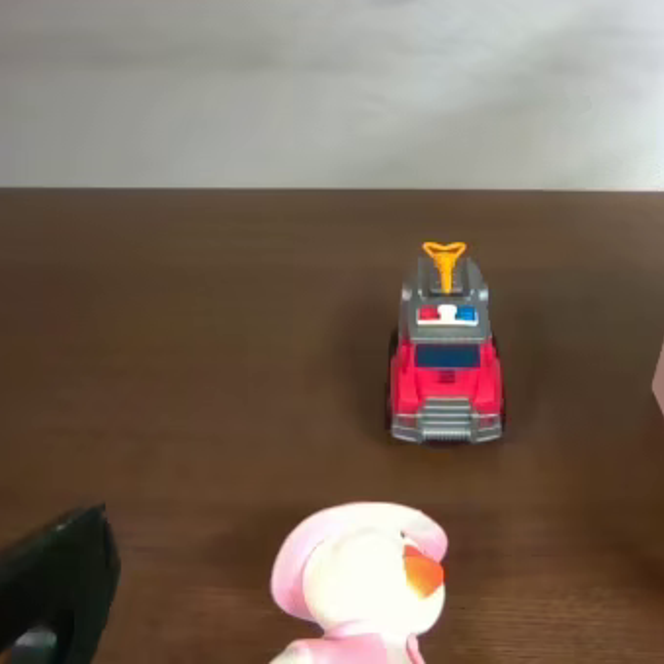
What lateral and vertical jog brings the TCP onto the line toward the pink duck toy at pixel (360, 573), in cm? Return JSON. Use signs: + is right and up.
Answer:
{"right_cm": -2.1, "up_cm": -11.3}
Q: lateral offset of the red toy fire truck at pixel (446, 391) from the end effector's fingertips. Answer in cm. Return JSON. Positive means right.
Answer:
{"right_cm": 1.3}
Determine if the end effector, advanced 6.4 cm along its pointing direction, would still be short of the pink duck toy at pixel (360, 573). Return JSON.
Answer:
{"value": true}
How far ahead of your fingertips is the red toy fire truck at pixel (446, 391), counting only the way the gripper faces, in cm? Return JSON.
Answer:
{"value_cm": 20.3}
